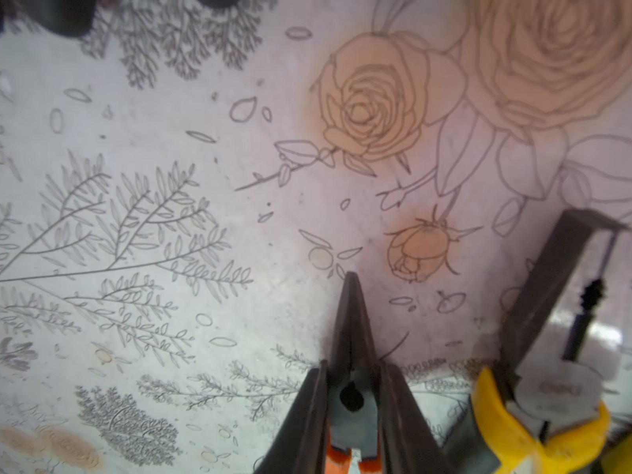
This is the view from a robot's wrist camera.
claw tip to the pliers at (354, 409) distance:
7 mm
